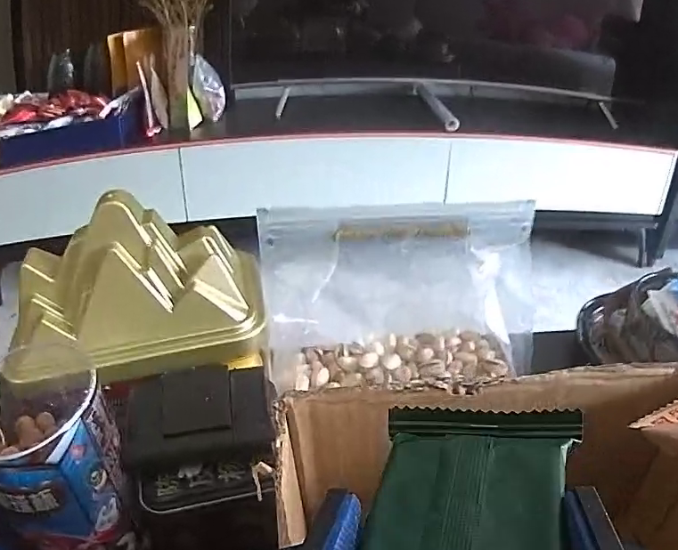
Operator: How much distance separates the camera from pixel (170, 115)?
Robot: 132.4 cm.
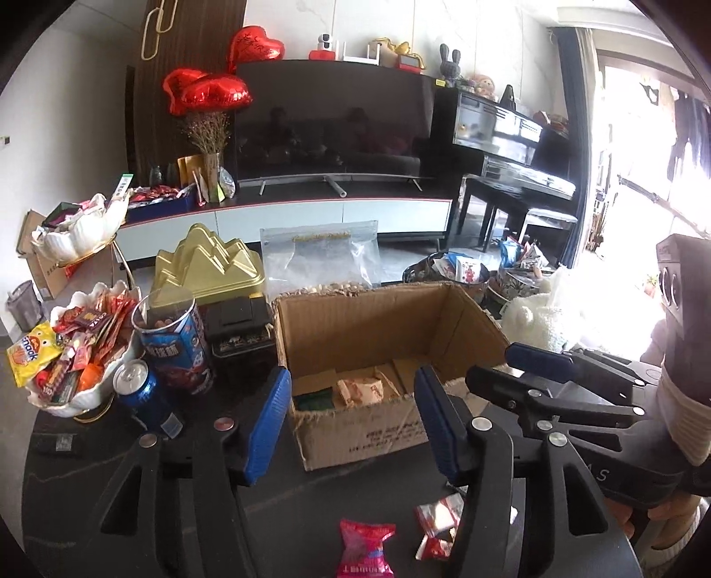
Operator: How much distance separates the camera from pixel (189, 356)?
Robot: 30.5 cm.
